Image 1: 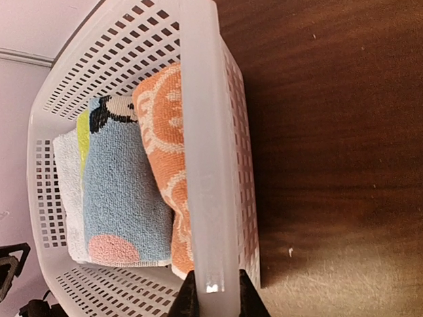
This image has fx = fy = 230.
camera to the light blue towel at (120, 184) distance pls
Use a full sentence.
Relative to the camera, the light blue towel at (120, 184) sits at a depth of 6.0 in.
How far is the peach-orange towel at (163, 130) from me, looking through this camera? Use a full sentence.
The image puts the peach-orange towel at (163, 130) at a depth of 4.9 in.
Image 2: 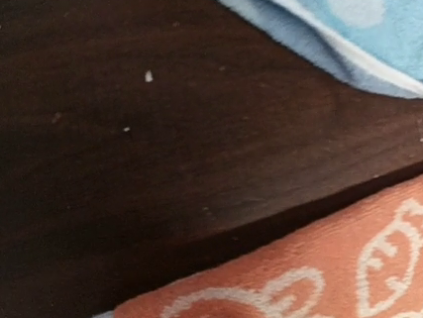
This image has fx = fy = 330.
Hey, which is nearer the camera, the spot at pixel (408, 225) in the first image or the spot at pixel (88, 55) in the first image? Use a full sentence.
When the spot at pixel (408, 225) in the first image and the spot at pixel (88, 55) in the first image are compared by distance to the camera, the closer is the spot at pixel (408, 225) in the first image.
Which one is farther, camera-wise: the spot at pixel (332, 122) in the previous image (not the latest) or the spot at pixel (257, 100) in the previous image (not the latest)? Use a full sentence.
Between the spot at pixel (332, 122) in the previous image (not the latest) and the spot at pixel (257, 100) in the previous image (not the latest), the greater distance from the camera belongs to the spot at pixel (257, 100) in the previous image (not the latest).
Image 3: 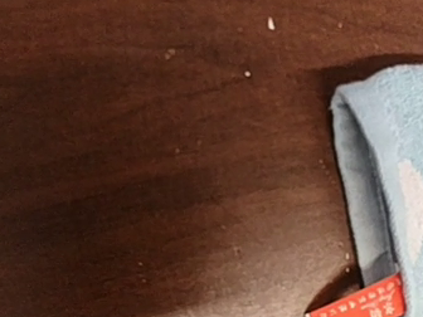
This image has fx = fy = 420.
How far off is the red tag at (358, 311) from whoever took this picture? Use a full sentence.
Relative to the camera, the red tag at (358, 311) sits at a depth of 5.8 in.
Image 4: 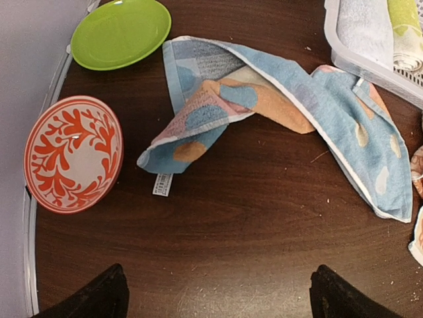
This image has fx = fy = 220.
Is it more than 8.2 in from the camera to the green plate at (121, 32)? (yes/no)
yes
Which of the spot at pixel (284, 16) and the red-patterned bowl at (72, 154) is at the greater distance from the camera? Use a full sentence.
In this photo, of the spot at pixel (284, 16) and the red-patterned bowl at (72, 154), the more distant one is the spot at pixel (284, 16).
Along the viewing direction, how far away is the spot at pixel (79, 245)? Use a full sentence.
The z-distance from the camera to the spot at pixel (79, 245) is 8.3 in.
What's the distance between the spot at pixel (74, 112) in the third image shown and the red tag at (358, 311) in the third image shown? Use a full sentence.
The distance separating the spot at pixel (74, 112) in the third image shown and the red tag at (358, 311) in the third image shown is roughly 5.0 in.
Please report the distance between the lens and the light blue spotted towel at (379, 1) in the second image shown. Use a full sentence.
The camera is separated from the light blue spotted towel at (379, 1) in the second image shown by 5.2 in.
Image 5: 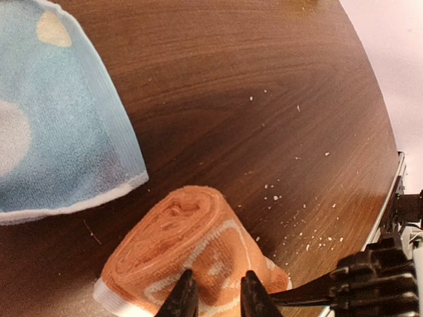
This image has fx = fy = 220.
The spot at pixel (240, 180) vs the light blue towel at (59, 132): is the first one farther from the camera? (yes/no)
yes
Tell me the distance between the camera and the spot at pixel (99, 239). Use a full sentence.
Measured from the camera, the spot at pixel (99, 239) is 4.6 in away.
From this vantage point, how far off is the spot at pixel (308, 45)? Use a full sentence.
Seen from the camera, the spot at pixel (308, 45) lies at a depth of 10.2 in.
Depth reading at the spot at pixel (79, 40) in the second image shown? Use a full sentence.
The z-distance from the camera to the spot at pixel (79, 40) in the second image shown is 4.8 in.
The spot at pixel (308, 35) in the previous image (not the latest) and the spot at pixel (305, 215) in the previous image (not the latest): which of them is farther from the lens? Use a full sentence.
Between the spot at pixel (308, 35) in the previous image (not the latest) and the spot at pixel (305, 215) in the previous image (not the latest), the more distant from the lens is the spot at pixel (308, 35) in the previous image (not the latest).
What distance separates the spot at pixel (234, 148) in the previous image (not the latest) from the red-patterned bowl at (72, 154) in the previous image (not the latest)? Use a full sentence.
The spot at pixel (234, 148) in the previous image (not the latest) and the red-patterned bowl at (72, 154) in the previous image (not the latest) sit about 7.4 in from each other.
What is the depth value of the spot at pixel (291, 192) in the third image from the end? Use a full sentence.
The spot at pixel (291, 192) in the third image from the end is at a depth of 6.0 in.
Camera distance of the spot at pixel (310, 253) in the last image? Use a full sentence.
The spot at pixel (310, 253) in the last image has a depth from the camera of 8.5 in.
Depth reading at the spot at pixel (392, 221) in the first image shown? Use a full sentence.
In camera coordinates, the spot at pixel (392, 221) in the first image shown has a depth of 4.4 in.
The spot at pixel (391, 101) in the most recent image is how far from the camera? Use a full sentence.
The spot at pixel (391, 101) in the most recent image lies at roughly 17.5 in from the camera.
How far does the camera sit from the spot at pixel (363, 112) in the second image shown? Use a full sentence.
The spot at pixel (363, 112) in the second image shown sits 5.4 in from the camera.
